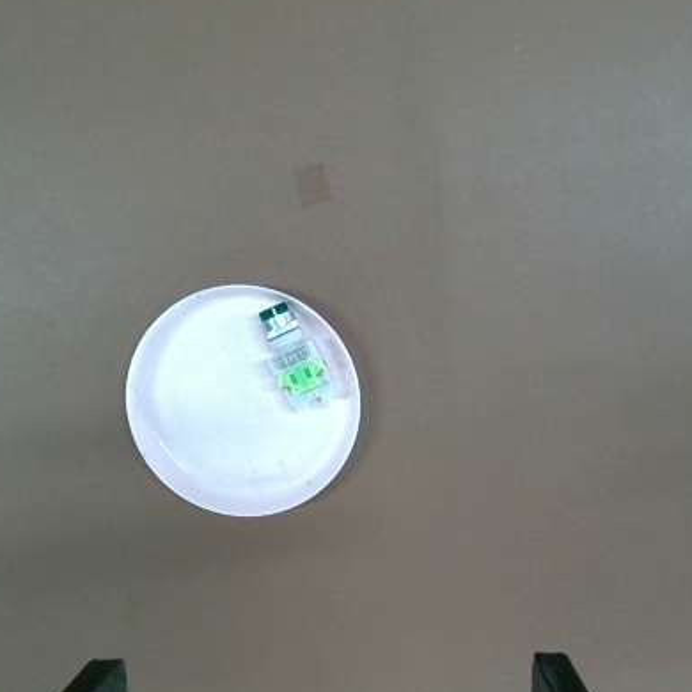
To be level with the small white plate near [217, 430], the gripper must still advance 39.9 cm.
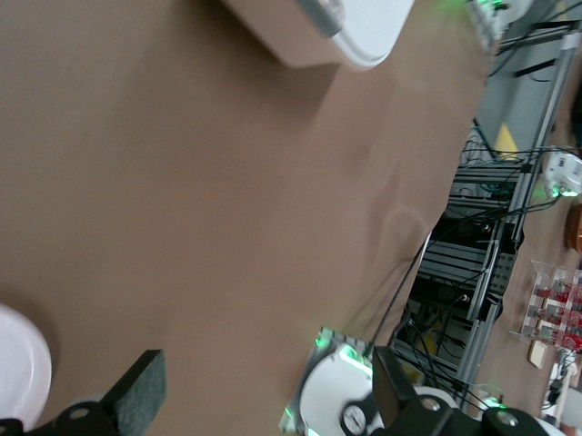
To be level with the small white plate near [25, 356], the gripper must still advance 18.8 cm.
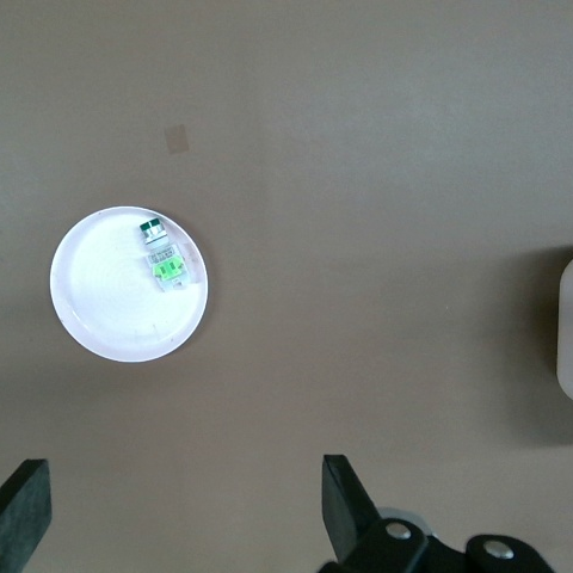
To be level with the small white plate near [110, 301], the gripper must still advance 39.9 cm.
